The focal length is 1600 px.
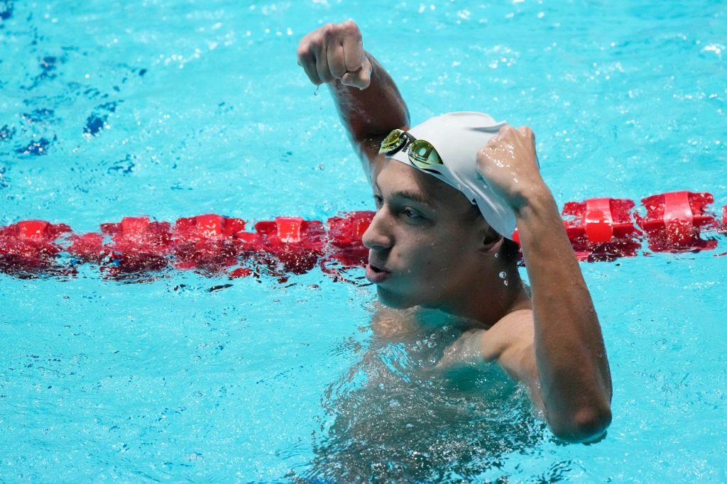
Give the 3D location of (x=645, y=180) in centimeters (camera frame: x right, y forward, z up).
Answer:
(183, 1041, 40)

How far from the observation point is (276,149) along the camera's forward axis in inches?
451

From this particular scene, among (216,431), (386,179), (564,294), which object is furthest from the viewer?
(216,431)

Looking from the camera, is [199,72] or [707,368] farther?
[199,72]

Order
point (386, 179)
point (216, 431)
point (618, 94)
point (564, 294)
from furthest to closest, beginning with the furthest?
point (618, 94) > point (216, 431) > point (386, 179) > point (564, 294)

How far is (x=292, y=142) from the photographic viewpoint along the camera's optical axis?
11.6m

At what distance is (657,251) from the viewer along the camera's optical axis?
8516 millimetres

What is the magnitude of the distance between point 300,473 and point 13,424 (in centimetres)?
157

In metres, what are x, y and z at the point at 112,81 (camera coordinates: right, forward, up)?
(-2.05, 13.09, 1.31)

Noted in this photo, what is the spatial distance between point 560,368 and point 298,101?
344 inches

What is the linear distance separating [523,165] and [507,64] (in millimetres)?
8988

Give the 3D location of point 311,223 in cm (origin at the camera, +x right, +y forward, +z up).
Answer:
(-30, 915, 11)

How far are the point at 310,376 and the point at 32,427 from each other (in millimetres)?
1297

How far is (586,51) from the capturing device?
13.4 m

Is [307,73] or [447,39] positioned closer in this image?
[307,73]

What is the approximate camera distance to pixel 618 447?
257 inches

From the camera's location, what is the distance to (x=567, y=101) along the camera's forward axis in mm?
12078

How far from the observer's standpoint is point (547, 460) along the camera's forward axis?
5914mm

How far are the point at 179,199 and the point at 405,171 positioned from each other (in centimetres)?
550

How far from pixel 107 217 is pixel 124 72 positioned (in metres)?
3.62

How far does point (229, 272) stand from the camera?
8.60 meters

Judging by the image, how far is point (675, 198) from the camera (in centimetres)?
884

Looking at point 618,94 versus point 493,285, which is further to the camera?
point 618,94
